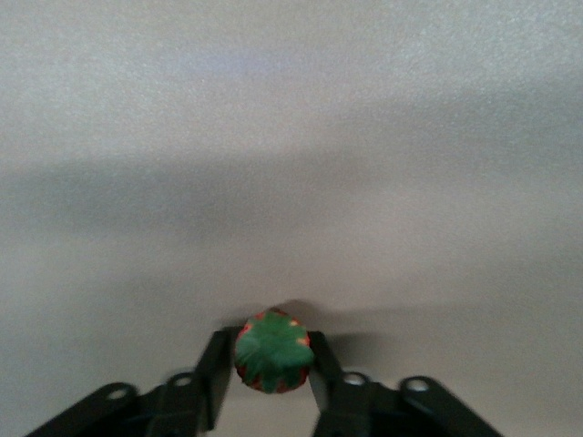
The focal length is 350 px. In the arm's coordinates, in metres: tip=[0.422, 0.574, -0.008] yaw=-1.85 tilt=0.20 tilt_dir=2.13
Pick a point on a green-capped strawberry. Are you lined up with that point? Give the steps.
Green-capped strawberry: pixel (271, 350)
Going straight down, the gripper lands at: (270, 348)
Offset right in the picture ≈ 0.007 m
Offset up in the picture ≈ 0.019 m
Picture right, in the arm's axes = (cos(yaw), sin(yaw)) = (cos(-1.85), sin(-1.85)) = (-0.276, -0.961)
Picture up, in the arm's axes = (-sin(yaw), cos(yaw)) = (0.961, -0.276)
Move = offset right · picture right + offset up · picture up = 0.007 · (-0.276, -0.961) + 0.019 · (0.961, -0.276) = (0.016, -0.012) m
Target = tip + move = (0.422, 0.574) + (0.016, -0.012) = (0.438, 0.562) m
Distance to move = √(0.016² + (-0.012)²) = 0.02000 m
Lined up (within 0.02 m)? 0.02000 ≥ 0.02, so no
